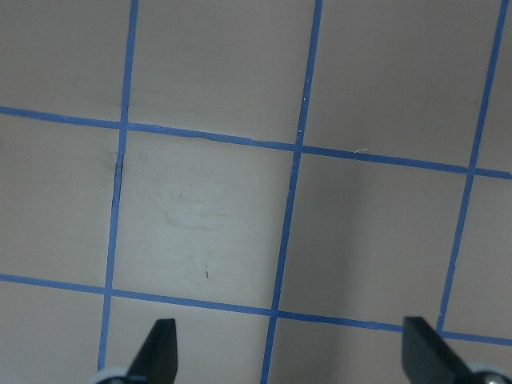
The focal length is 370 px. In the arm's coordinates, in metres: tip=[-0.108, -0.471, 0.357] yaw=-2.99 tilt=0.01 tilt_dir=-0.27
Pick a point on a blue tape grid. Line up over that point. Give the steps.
Blue tape grid: pixel (296, 153)
Spot straight below the gripper: (270, 208)
Gap right in the image ≈ 0.037 m
Gap up in the image ≈ 0.076 m
Image right, in the arm's axes = (cos(yaw), sin(yaw)) = (cos(-2.99), sin(-2.99)) = (-0.989, -0.151)
Image up, in the arm's axes = (-sin(yaw), cos(yaw)) = (0.151, -0.989)
Move = gap right × image right + gap up × image up = 0.037 × (-0.989, -0.151) + 0.076 × (0.151, -0.989) = (-0.025, -0.081) m
Target = tip + move = (-0.108, -0.471) + (-0.025, -0.081) = (-0.133, -0.552) m
Distance to move = √((-0.025)² + (-0.081)²) = 0.085 m
Already lined up (within 0.02 m)? 0.085 ≥ 0.02, so no
